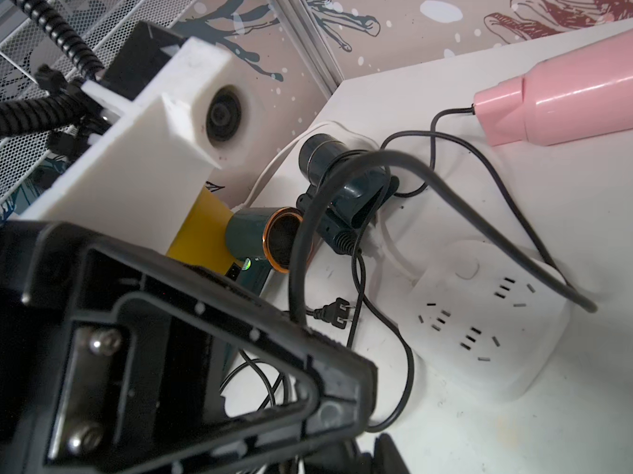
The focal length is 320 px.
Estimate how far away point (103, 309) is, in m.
0.078
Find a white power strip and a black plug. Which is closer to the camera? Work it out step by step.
White power strip: at (482, 322), depth ≈ 21.9 cm
Black plug: at (335, 312), depth ≈ 32.0 cm
Comparison: 21.9 < 32.0
Answer: white power strip
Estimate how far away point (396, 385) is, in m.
0.261
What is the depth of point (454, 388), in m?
0.236
